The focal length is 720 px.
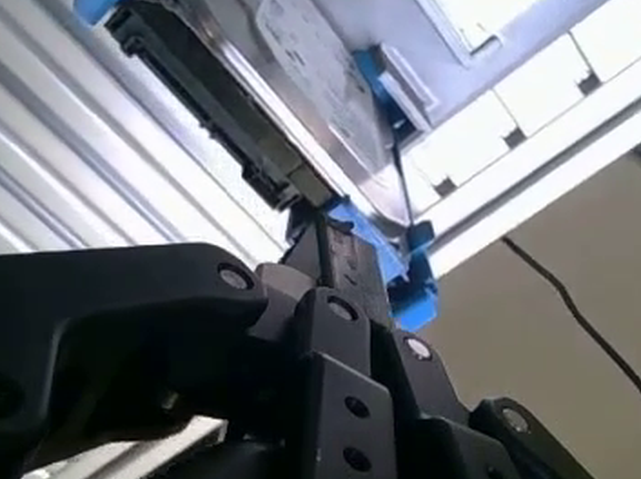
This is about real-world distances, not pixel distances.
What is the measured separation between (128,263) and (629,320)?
1395 millimetres

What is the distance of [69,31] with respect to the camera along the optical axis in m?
0.313

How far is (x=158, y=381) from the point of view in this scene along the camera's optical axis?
10.6cm

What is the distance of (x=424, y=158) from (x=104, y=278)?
26.4 cm

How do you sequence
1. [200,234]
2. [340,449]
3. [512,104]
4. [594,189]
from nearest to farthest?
1. [340,449]
2. [512,104]
3. [200,234]
4. [594,189]

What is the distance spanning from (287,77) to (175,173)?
166 mm

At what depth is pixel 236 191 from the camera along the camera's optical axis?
35.0 cm

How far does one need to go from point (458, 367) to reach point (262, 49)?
129.3 cm

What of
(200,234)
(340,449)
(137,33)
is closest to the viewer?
(340,449)

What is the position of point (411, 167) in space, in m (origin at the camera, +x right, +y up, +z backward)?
(0.043, 0.034, -0.345)

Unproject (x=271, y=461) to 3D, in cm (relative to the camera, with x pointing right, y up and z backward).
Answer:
(-0.6, -2.7, -8.7)

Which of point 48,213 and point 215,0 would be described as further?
point 48,213

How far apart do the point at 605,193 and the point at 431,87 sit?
1001 mm

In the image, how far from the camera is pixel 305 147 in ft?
0.576

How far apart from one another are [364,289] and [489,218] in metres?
0.228

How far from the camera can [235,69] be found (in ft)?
0.547

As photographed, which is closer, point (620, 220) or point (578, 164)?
point (578, 164)

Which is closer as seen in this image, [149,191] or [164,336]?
[164,336]

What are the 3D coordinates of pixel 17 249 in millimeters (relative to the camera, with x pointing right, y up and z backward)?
(-155, -5, -364)

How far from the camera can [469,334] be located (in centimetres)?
137.2

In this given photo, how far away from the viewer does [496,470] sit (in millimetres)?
94

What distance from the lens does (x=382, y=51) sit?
0.304 m

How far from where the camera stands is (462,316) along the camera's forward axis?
1.355 metres
